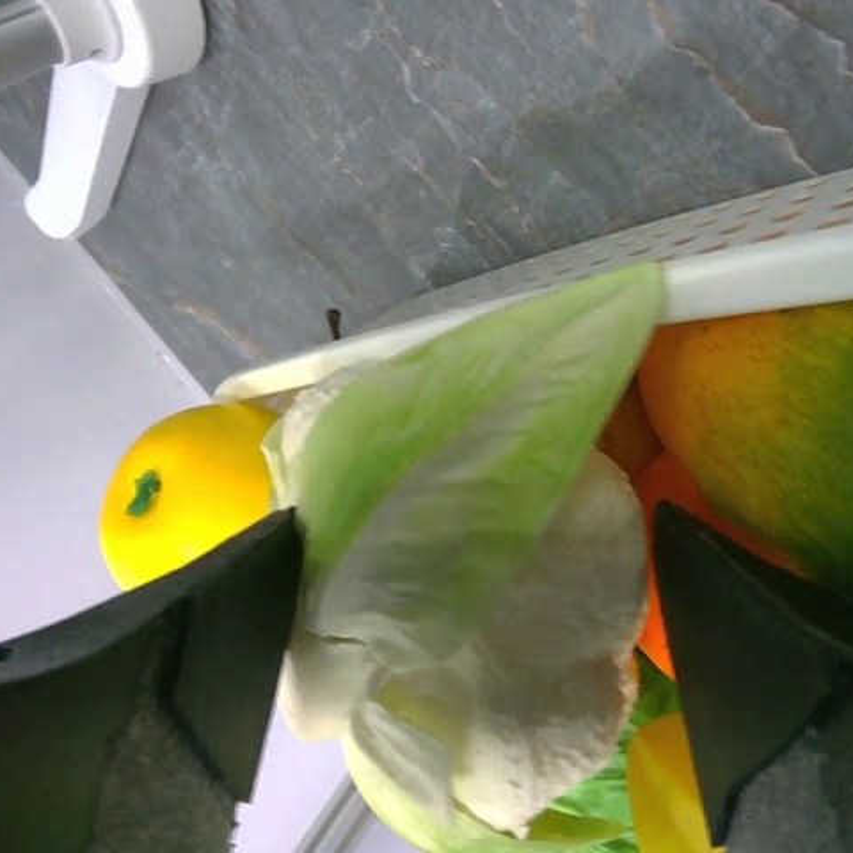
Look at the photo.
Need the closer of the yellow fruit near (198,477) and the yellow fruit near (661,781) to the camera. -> The yellow fruit near (661,781), by the look of it.
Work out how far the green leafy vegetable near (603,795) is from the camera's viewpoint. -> It's 0.176 meters away.
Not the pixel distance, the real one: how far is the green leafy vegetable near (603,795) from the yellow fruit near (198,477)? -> I get 0.140 meters.
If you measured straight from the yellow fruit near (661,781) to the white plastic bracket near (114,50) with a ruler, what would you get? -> Around 0.282 meters, point to point.
